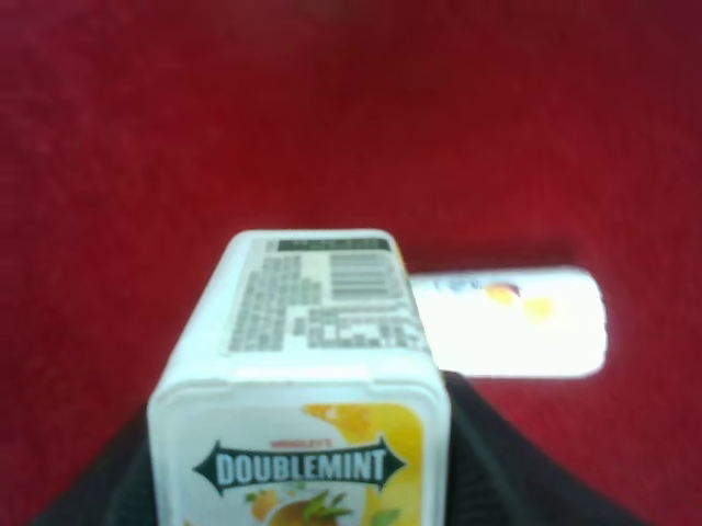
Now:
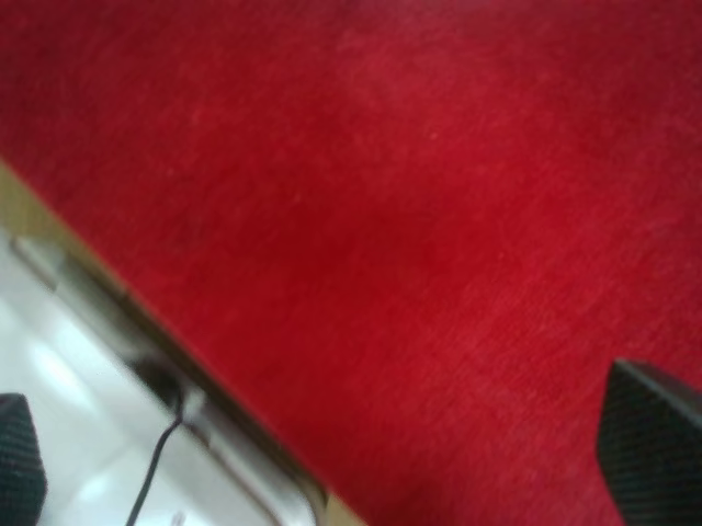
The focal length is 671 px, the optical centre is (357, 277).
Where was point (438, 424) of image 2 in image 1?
out of view
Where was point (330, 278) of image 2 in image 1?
out of view
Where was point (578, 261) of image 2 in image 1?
out of view
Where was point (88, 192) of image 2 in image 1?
out of view
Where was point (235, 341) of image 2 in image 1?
out of view
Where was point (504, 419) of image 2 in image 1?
out of view
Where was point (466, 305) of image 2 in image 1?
out of view
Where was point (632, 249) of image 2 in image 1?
out of view
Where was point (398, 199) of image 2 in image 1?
out of view
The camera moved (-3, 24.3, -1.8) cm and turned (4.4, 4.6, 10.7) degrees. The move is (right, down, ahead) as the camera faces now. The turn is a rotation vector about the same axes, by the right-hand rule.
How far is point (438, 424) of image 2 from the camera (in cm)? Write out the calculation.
Same point in image 1: out of view, so can't triangulate
Estimated depth ≈ 32.1 cm
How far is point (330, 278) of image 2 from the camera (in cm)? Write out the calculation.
Same point in image 1: out of view, so can't triangulate
Estimated depth ≈ 33.9 cm
